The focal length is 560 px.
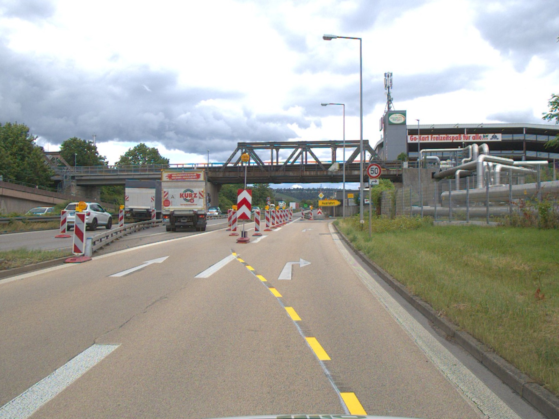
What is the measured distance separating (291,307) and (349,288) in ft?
7.59

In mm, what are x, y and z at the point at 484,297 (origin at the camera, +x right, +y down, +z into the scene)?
(2863, 1173, 7829)

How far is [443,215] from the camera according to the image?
107 feet

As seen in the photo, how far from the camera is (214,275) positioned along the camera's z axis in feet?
41.5

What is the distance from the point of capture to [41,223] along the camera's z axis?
3578 centimetres

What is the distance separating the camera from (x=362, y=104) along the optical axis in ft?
112

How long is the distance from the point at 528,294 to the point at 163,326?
529 centimetres

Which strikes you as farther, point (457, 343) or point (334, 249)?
point (334, 249)

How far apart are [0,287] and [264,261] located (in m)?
7.18

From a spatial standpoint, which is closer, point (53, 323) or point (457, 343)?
point (457, 343)

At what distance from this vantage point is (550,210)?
20590 mm

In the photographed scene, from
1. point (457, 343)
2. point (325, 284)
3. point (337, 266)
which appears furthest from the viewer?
point (337, 266)

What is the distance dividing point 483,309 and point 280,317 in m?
2.70

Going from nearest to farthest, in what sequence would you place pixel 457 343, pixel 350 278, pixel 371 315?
pixel 457 343 < pixel 371 315 < pixel 350 278

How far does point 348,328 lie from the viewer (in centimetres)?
723

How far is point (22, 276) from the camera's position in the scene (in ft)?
40.2

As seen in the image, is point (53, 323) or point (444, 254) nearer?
point (53, 323)

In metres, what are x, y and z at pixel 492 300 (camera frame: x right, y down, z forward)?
(2.98, 1.21, 7.82)

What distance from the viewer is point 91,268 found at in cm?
1379

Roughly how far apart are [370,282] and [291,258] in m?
5.39

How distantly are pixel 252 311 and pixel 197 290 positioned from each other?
2.32 metres

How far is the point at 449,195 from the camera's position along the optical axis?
1236 inches

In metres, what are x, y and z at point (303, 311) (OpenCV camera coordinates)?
(0.36, 1.45, 8.41)
